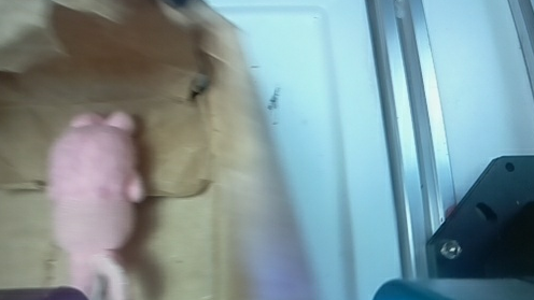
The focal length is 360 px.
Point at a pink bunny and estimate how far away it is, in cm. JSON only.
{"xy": [94, 180], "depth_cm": 15.8}
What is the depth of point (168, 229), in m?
0.190
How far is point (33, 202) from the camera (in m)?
0.194
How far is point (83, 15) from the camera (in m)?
0.108
